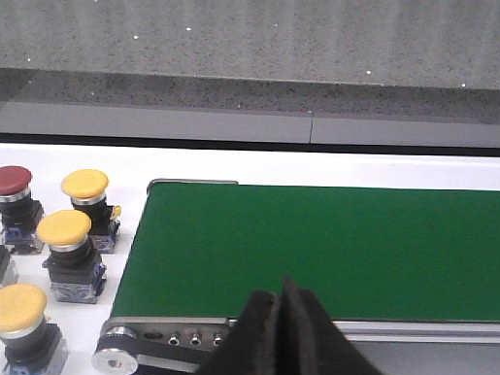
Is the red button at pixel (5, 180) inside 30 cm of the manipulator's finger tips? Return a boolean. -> False
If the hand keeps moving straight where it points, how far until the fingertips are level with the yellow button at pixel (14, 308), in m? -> Close to 0.172 m.
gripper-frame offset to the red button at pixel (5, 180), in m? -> The fingertips will meet the red button at pixel (5, 180) after a gripper-frame move of 0.226 m to the left, 0.044 m down and 0.296 m forward.
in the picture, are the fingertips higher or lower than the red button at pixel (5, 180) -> The fingertips are lower in the picture.
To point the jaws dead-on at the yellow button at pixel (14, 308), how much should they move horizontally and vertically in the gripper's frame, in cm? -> Go 16.6 cm to the left and 9.3 cm down.
